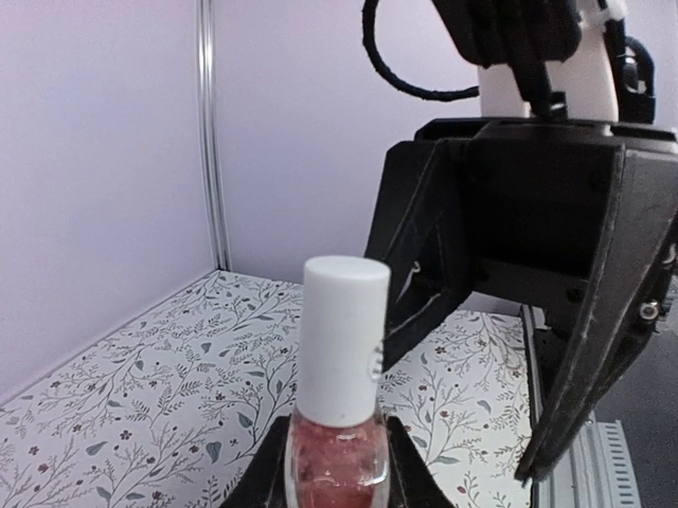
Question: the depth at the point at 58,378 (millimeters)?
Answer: 448 mm

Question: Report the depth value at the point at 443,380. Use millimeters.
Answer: 477 mm

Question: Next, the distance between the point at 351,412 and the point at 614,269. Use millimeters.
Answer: 62 mm

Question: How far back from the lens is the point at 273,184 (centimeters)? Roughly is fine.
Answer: 80 cm

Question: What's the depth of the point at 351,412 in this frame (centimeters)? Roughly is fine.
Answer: 6 cm

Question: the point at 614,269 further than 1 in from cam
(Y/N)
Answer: Y

